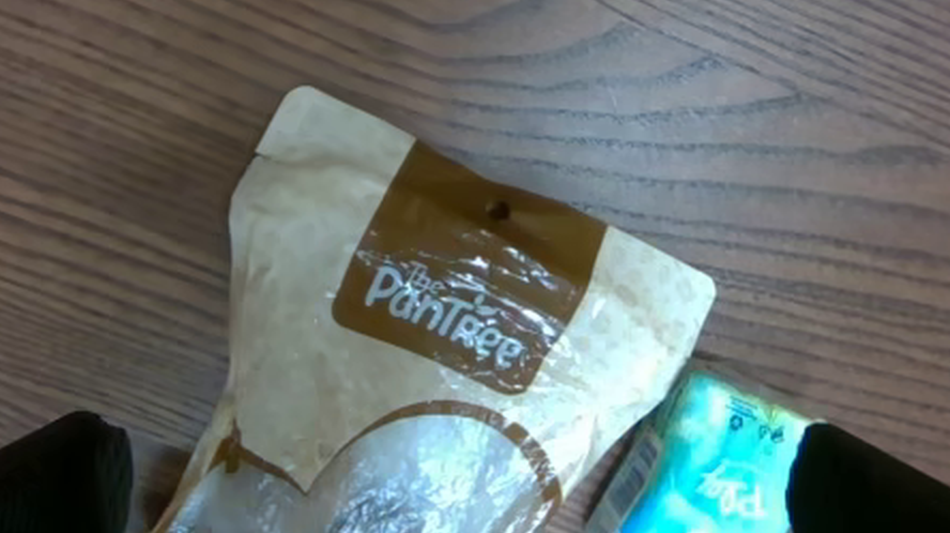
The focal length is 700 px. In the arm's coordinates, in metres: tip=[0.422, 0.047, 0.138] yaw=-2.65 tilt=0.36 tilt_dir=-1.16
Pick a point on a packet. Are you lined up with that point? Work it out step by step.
Packet: pixel (687, 527)
Going straight down, the gripper lands at: (438, 280)
Gap right in the image ≈ 0.081 m
Gap up in the image ≈ -0.080 m
Image right, in the arm's axes = (cos(yaw), sin(yaw)) = (cos(-2.65), sin(-2.65)) = (-0.882, -0.472)
Image up, in the arm's axes = (-sin(yaw), cos(yaw)) = (0.472, -0.882)
Move = gap right × image right + gap up × image up = 0.081 × (-0.882, -0.472) + (-0.080) × (0.472, -0.882) = (-0.109, 0.032) m
New position = tip + move = (0.422, 0.047) + (-0.109, 0.032) = (0.313, 0.079) m
Distance to move = √((-0.109)² + 0.032²) = 0.114 m
Lined up (within 0.02 m)? 0.114 ≥ 0.02, so no
